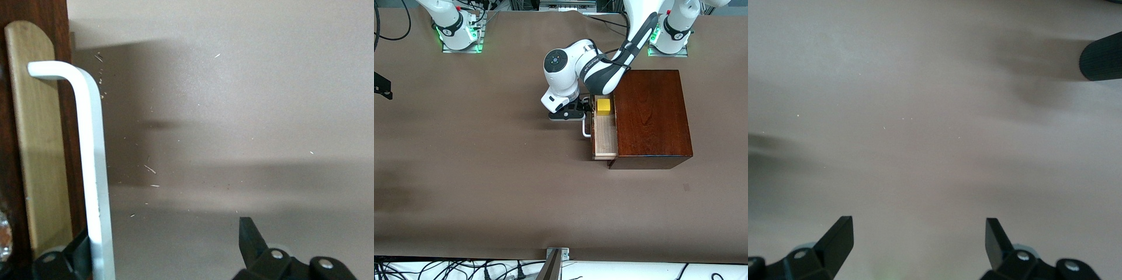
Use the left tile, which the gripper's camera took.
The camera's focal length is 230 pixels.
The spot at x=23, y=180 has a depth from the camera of 121mm.
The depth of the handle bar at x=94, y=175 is 116mm.
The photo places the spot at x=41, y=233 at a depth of 127mm.
